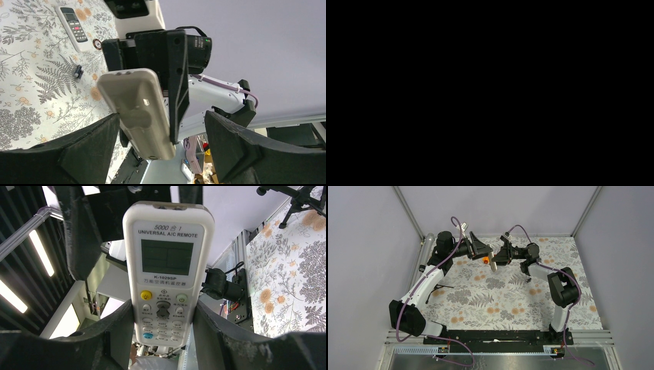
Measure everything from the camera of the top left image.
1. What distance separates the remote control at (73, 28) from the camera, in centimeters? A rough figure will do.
48 cm
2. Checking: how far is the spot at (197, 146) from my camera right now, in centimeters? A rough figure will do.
113 cm
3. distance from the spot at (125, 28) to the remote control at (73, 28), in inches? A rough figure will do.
15 in
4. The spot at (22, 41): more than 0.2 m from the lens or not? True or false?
true
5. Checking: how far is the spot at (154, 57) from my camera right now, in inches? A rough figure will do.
8 in
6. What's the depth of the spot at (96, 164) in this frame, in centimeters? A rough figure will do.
10 cm
